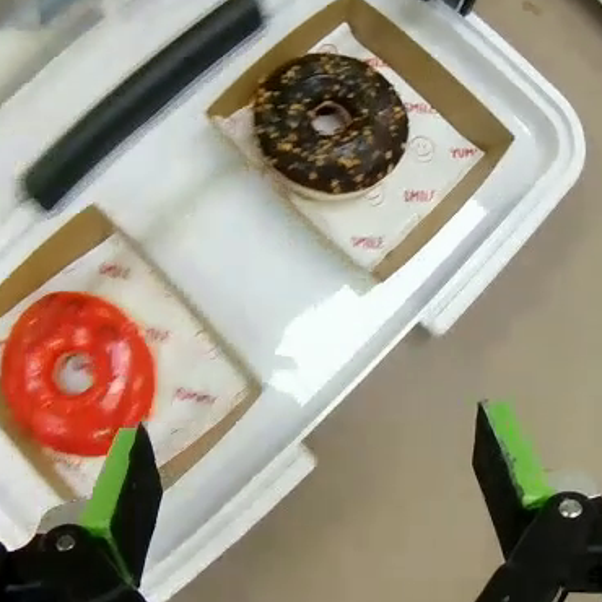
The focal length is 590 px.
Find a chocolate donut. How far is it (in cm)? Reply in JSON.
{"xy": [345, 100], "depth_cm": 34.3}
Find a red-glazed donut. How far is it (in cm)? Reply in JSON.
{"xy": [67, 327], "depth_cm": 30.3}
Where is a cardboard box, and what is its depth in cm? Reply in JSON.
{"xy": [378, 34], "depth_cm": 36.5}
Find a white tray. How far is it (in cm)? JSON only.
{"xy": [303, 316], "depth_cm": 34.4}
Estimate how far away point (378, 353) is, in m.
0.328
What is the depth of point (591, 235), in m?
0.374
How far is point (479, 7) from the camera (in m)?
0.400
